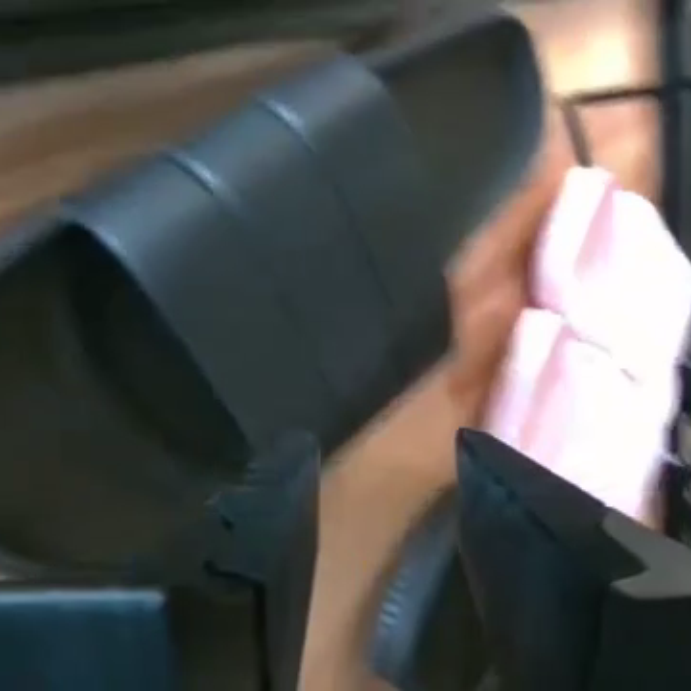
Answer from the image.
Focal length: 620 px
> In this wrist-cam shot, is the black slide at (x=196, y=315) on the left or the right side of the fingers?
Left.
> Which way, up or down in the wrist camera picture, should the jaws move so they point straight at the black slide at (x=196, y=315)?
Up.
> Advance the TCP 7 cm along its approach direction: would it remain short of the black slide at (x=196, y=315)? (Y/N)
N.
